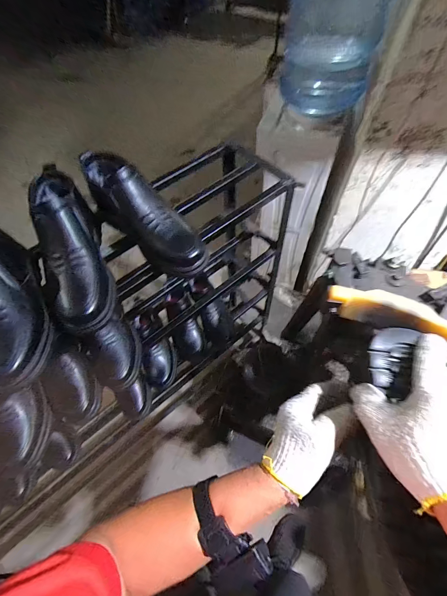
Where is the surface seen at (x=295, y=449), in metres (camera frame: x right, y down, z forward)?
(0.084, 0.175, 0.320)

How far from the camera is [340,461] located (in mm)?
1199

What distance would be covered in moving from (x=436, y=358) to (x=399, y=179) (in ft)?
2.736

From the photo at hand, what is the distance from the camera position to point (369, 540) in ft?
3.511

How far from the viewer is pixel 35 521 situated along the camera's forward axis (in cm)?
107.7

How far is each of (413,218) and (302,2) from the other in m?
0.763

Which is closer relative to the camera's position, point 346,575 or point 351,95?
point 351,95

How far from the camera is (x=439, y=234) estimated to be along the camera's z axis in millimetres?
1074

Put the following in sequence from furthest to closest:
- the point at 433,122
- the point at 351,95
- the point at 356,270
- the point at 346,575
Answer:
the point at 346,575 → the point at 351,95 → the point at 433,122 → the point at 356,270

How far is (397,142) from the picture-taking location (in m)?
0.808

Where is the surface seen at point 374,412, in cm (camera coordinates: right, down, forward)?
(16.0, 12.2, 29.5)

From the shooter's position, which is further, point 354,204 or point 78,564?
point 354,204

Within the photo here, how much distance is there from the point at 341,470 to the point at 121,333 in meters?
1.127

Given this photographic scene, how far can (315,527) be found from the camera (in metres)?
1.154

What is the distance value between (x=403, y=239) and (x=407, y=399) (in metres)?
1.076

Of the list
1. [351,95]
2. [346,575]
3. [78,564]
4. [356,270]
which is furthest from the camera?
[346,575]

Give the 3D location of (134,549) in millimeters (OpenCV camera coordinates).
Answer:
(-104, 295, 326)

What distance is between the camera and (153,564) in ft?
1.063

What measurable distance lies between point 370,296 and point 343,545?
3.920 ft

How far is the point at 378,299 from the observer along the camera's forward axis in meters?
0.438

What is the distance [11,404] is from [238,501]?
1.649 ft

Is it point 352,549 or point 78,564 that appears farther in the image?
point 352,549

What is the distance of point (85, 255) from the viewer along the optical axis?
46.2 centimetres
